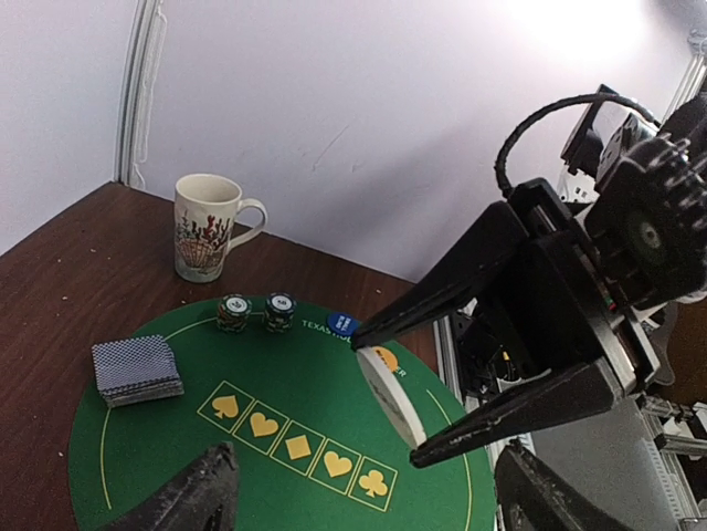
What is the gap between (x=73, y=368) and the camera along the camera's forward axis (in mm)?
321

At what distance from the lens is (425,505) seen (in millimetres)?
353

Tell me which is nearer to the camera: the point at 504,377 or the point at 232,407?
the point at 232,407

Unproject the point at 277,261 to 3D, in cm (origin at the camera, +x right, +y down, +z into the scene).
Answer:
(-14.8, -2.6, 62.5)

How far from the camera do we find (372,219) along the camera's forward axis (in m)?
0.724

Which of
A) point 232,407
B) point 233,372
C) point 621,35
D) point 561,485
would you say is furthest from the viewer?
point 621,35

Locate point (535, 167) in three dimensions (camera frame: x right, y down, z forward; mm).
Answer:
(323, -205, 632)

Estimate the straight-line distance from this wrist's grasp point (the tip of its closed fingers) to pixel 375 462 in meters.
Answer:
0.325

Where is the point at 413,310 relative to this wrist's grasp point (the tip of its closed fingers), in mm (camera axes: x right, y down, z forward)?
(17, -40, 41)

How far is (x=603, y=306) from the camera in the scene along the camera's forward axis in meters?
0.122

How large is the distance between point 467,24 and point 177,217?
1.811 feet

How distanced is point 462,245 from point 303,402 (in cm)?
33.9

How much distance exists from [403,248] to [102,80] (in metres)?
0.679

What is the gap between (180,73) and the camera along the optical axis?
582 millimetres

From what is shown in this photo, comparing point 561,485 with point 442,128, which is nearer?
point 561,485

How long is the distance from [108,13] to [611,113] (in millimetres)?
769

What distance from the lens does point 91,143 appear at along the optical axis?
0.536m

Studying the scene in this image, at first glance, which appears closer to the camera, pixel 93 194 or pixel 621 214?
pixel 621 214

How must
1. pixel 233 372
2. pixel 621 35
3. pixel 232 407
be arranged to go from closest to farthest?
pixel 232 407, pixel 233 372, pixel 621 35

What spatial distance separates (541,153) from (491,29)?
9.66 inches

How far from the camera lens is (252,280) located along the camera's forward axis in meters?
0.562

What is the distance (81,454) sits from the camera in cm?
25.6

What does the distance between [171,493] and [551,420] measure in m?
0.118

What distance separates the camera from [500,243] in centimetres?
13.4

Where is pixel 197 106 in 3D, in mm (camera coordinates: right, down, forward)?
(-322, -328, 619)

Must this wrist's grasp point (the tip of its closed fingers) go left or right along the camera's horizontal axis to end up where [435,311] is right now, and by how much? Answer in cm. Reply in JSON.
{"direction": "right", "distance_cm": 2.7}

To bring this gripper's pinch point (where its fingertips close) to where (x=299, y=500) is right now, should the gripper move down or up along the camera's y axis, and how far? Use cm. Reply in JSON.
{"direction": "down", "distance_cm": 16.6}
